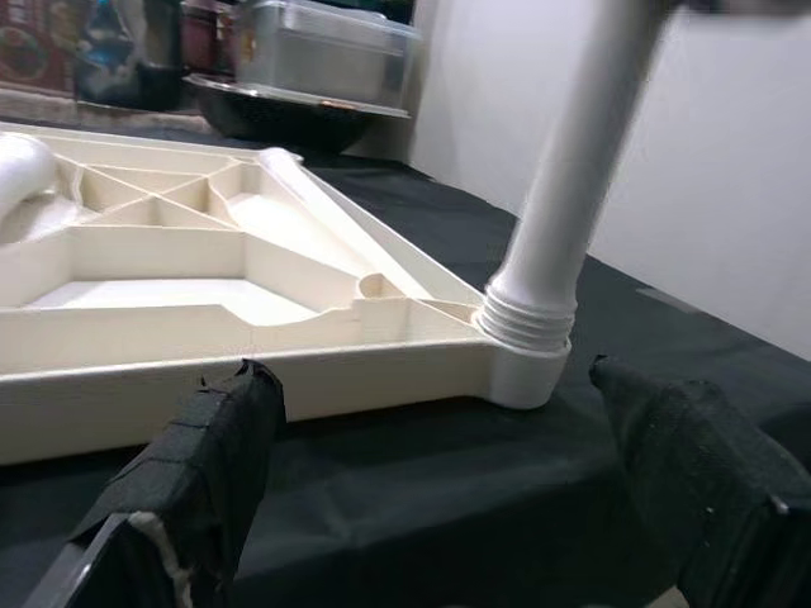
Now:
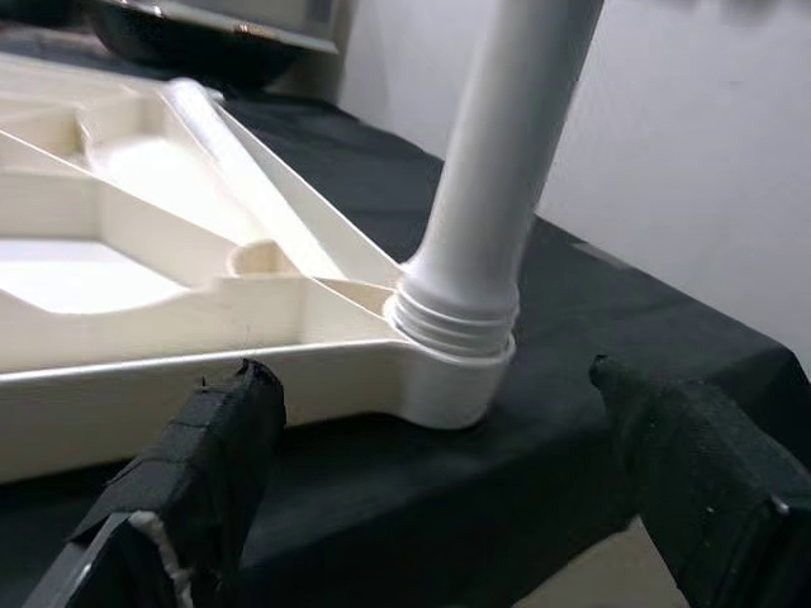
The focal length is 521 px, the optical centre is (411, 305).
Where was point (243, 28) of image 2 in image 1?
[326, 102]
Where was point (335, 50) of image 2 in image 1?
[407, 115]
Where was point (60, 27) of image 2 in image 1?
[172, 111]
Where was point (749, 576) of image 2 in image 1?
on the gripper
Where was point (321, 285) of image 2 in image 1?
[422, 304]
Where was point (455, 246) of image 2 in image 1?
[528, 263]
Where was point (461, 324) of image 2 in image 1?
[532, 327]
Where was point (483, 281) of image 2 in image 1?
[551, 291]
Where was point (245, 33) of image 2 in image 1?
[327, 106]
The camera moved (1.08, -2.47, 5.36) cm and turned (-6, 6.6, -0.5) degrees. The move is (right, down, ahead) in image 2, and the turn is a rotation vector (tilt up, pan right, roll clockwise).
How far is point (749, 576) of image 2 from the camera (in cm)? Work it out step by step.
Match in image 1: it moves with the camera, so can't triangulate
Depth ~ 6.4 cm
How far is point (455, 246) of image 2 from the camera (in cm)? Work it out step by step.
Match in image 1: (528, 263)
Lens distortion: small
Without the rotation = (528, 263) rotated by (6, -6.6, 0.5) degrees = (468, 209)
Parallax in y = 209 - 246 = -37 px
Pixels from centre = 209 - 305 = -96 px
Depth = (focal length * move down - pixels from centre * move ahead) / parallax = (521 * (-2.47) - (-96) * 5.36) / (-37) = (-1286.87 - (-514.56)) / (-37) = -772.31 / (-37) = 20.9 cm
